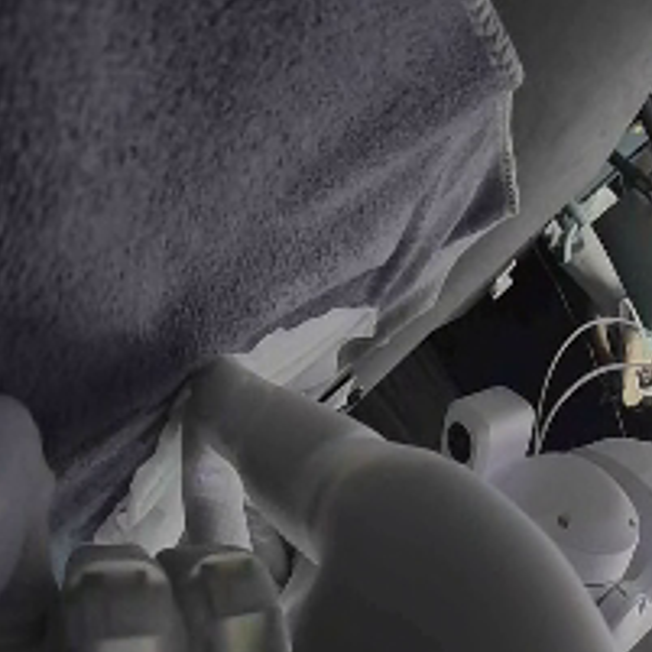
- depth from camera for the surface at column 248, row 69
(A) 6.1cm (B) 3.5cm (C) 10.6cm (D) 2.1cm
- A
- depth from camera for the surface at column 128, row 355
(A) 14.8cm (B) 8.7cm
- B
- depth from camera for the surface at column 640, row 261
(A) 325.7cm (B) 189.0cm (C) 109.7cm (D) 63.6cm
- C
- depth from camera for the surface at column 481, row 173
(A) 33.4cm (B) 18.1cm (C) 9.8cm (D) 61.9cm
- B
